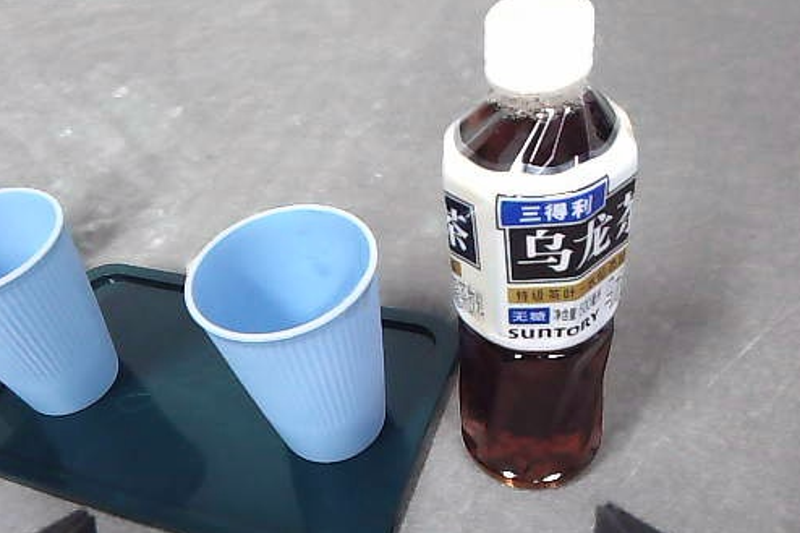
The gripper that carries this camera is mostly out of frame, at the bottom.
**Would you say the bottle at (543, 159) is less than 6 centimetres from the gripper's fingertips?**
No.

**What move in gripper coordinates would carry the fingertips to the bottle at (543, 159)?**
Using the gripper's own axes, the move from the fingertips to the bottle at (543, 159) is 5.7 centimetres to the right, 4.8 centimetres up and 11.5 centimetres forward.

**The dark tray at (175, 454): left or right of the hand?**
Left.

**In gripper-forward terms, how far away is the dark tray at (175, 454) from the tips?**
About 23.3 centimetres, forward only.

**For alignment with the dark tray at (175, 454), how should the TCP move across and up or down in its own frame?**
Move 8.9 centimetres to the left and 11.4 centimetres down.

